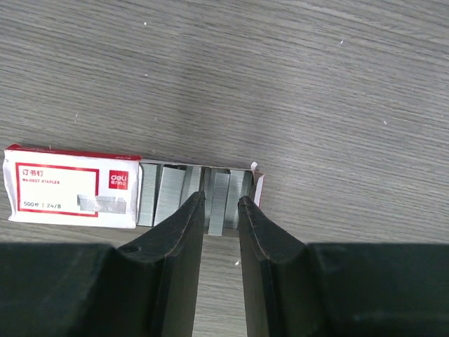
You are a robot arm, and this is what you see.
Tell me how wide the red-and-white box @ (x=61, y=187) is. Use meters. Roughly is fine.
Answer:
I'd put it at 0.04 meters.
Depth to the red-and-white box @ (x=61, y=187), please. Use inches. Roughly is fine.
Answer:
6 inches, roughly.
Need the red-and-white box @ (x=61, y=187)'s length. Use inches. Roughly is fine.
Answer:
Approximately 3 inches.
